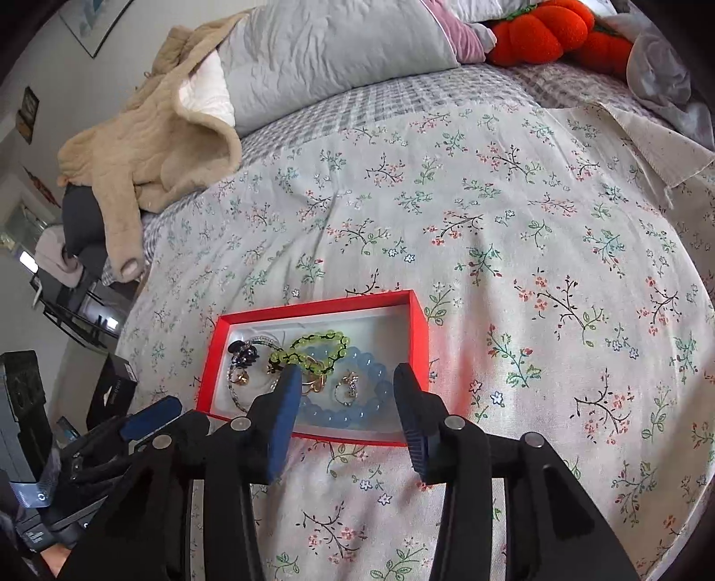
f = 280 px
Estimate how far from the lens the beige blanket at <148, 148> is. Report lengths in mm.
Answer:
690 millimeters
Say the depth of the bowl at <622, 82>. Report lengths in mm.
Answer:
No bowl in view
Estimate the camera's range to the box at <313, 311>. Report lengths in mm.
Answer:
203 millimeters
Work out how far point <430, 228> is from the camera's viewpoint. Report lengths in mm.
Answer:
251 millimeters
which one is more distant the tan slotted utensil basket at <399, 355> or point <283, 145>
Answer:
Tan slotted utensil basket not found
